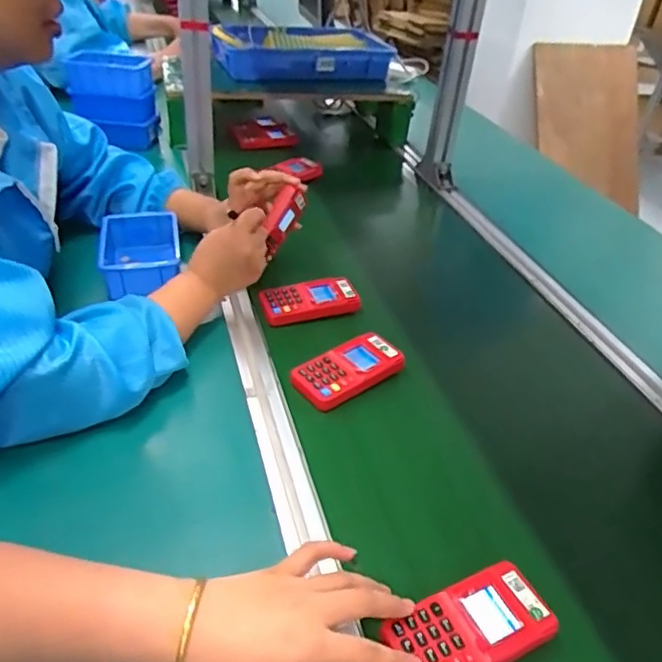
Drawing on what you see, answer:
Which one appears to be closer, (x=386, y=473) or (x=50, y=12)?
(x=50, y=12)

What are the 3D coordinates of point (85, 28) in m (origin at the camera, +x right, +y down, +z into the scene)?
(-0.520, -0.640, 1.282)

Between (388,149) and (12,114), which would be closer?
(12,114)

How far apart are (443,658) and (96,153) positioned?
29.70 inches

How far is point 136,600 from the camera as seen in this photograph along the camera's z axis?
1.214 ft

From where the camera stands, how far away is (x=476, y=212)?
1.03 metres

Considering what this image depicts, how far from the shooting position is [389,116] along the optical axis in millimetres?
1218

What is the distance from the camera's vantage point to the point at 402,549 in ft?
2.44

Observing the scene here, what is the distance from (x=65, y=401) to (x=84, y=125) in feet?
1.54

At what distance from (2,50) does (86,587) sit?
1.473 ft

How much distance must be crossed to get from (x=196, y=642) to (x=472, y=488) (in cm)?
48.3

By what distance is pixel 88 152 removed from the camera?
32.63 inches

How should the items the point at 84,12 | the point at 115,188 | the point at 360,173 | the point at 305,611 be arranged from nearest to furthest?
the point at 305,611, the point at 115,188, the point at 360,173, the point at 84,12

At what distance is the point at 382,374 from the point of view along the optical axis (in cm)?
64.5

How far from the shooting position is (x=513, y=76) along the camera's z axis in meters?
2.17

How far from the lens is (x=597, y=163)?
2175mm

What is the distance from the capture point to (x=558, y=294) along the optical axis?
2.786ft

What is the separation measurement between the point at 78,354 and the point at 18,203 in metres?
0.21

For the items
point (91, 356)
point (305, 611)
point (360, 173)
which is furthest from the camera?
point (360, 173)

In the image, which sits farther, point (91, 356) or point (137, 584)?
point (91, 356)

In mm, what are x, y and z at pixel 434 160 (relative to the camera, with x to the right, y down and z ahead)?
(189, -311, 1095)

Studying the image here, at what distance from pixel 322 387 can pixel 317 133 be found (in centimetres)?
88.8

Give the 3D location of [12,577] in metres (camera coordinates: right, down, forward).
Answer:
(-0.201, 0.156, 0.373)
